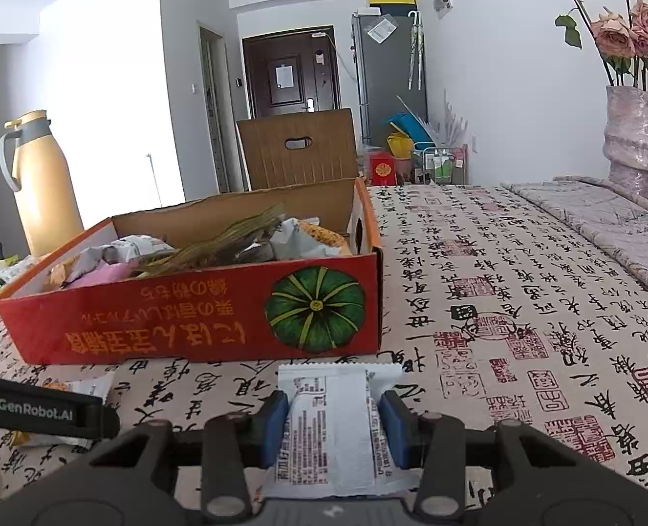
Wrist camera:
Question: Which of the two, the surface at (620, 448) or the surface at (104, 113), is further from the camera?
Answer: surface at (104, 113)

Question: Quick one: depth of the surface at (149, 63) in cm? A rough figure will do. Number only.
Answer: 230

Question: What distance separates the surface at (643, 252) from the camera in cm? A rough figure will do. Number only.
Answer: 31

